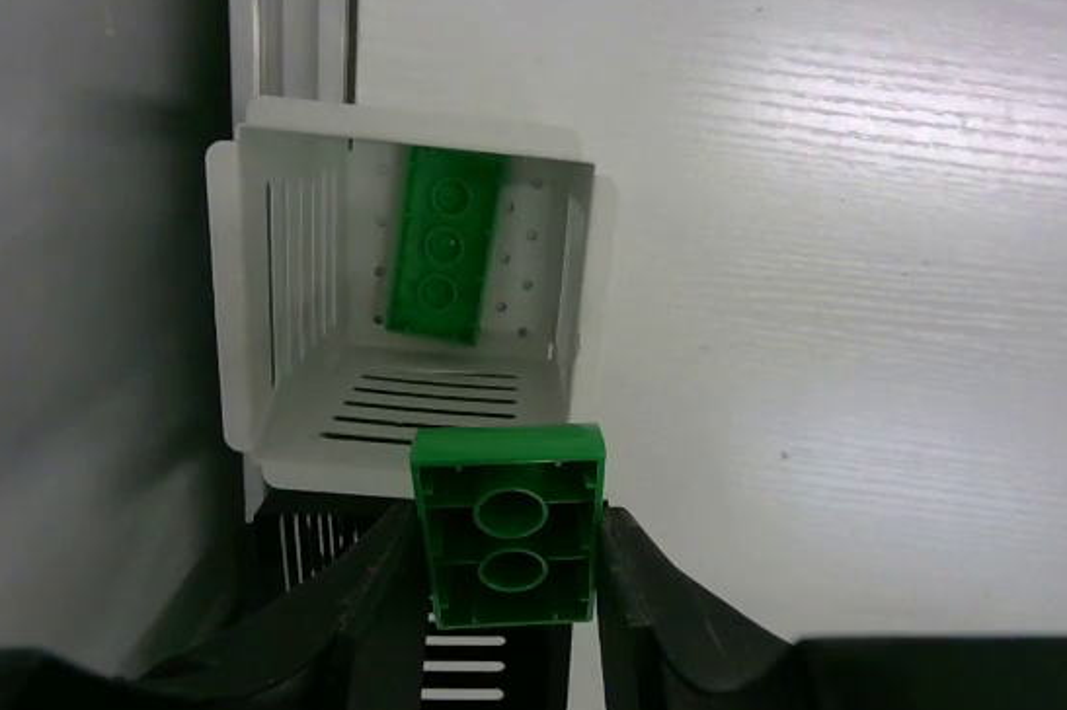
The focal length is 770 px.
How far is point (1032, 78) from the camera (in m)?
0.25
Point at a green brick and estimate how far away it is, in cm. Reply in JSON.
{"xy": [510, 496], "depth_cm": 14.0}
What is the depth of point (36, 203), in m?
0.26
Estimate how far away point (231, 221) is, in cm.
15.9
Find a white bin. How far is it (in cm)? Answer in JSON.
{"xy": [328, 396], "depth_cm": 22.2}
